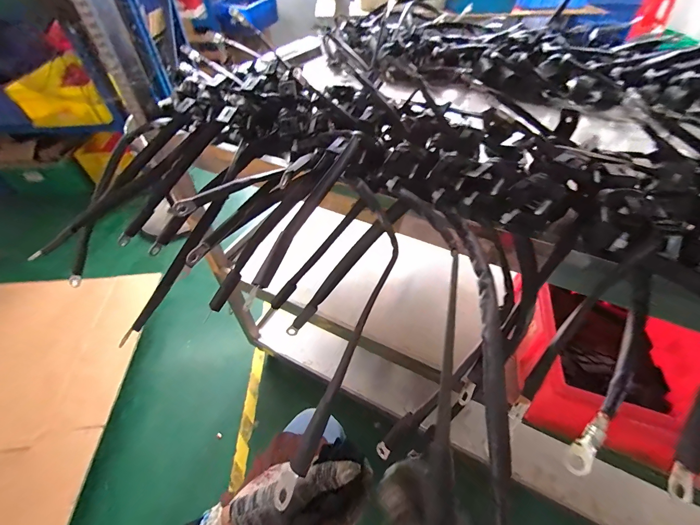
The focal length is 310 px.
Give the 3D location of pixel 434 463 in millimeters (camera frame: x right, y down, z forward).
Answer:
(67, 160, 245)

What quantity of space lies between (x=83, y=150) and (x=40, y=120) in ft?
0.675

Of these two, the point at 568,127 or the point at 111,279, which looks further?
the point at 111,279

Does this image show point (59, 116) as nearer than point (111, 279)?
No

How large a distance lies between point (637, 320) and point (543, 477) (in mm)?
894

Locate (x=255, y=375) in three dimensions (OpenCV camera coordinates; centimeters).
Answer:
(-36.8, 44.4, 120.3)

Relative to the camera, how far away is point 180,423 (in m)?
1.078

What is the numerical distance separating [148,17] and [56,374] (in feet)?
7.320

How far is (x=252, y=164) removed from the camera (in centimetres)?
47.4

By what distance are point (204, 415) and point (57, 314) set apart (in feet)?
2.454

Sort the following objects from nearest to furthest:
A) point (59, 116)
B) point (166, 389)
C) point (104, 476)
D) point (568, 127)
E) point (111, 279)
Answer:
point (568, 127) → point (104, 476) → point (166, 389) → point (111, 279) → point (59, 116)

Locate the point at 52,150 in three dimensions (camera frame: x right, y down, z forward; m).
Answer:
(-1.626, -0.611, 1.681)

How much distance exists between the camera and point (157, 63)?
2162mm

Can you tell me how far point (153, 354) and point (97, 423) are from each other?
26.1 cm

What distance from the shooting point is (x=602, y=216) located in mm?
329

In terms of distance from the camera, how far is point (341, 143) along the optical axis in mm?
406

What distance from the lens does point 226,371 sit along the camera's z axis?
119.9cm

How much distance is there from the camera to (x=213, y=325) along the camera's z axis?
1253 mm

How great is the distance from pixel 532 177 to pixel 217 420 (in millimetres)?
1200

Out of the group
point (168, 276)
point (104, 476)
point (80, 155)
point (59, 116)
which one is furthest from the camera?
point (80, 155)

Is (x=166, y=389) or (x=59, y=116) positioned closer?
(x=166, y=389)

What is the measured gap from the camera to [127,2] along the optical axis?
1683mm

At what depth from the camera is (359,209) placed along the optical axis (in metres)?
0.410
